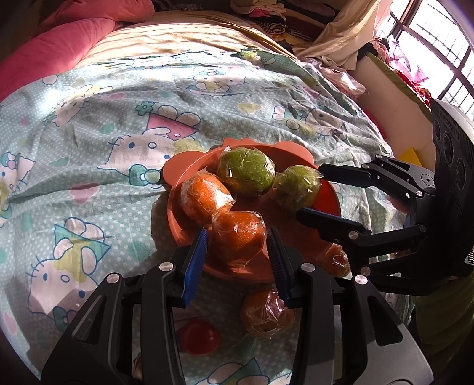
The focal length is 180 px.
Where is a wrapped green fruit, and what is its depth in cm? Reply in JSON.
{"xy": [296, 189], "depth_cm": 14.9}
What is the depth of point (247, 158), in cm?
15.7
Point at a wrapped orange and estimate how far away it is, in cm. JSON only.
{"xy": [237, 240], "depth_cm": 11.2}
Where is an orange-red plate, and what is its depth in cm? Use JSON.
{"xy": [184, 166], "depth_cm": 16.4}
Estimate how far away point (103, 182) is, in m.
0.13
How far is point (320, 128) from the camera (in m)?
0.23
